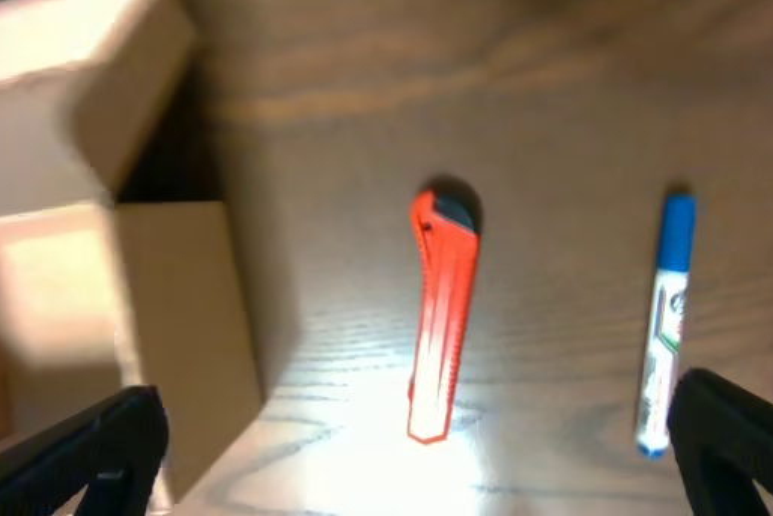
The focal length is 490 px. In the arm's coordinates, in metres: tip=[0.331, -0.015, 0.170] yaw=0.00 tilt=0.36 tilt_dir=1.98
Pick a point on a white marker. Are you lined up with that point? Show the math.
White marker: at (668, 304)
Spot straight below the gripper: (447, 278)
Offset right in the image ~ 0.111 m
Offset up in the image ~ -0.010 m
Image right, in the arm's axes = (cos(yaw), sin(yaw)) = (cos(0.00), sin(0.00)) = (1.000, 0.000)
Image up, in the arm's axes = (-sin(yaw), cos(yaw)) = (0.000, 1.000)
Move = offset right * image right + offset up * image up = 0.111 * (1.000, 0.000) + (-0.010) * (0.000, 1.000) = (0.111, -0.010) m
New position = tip + move = (0.331, -0.015) + (0.111, -0.010) = (0.442, -0.025) m
Distance to move = sqrt(0.111**2 + (-0.010)**2) = 0.111 m
Lined up (within 0.02 m)? 0.111 >= 0.02, so no
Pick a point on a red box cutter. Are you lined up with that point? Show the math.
Red box cutter: at (448, 238)
Spot straight below the gripper: (447, 278)
Offset right in the image ~ 0.001 m
Offset up in the image ~ 0.021 m
Image right, in the arm's axes = (cos(yaw), sin(yaw)) = (cos(0.00), sin(0.00)) = (1.000, 0.000)
Image up, in the arm's axes = (-sin(yaw), cos(yaw)) = (0.000, 1.000)
Move = offset right * image right + offset up * image up = 0.001 * (1.000, 0.000) + 0.021 * (0.000, 1.000) = (0.001, 0.021) m
New position = tip + move = (0.331, -0.015) + (0.001, 0.021) = (0.332, 0.006) m
Distance to move = sqrt(0.001**2 + 0.021**2) = 0.021 m
Lined up (within 0.02 m)? 0.021 >= 0.02, so no
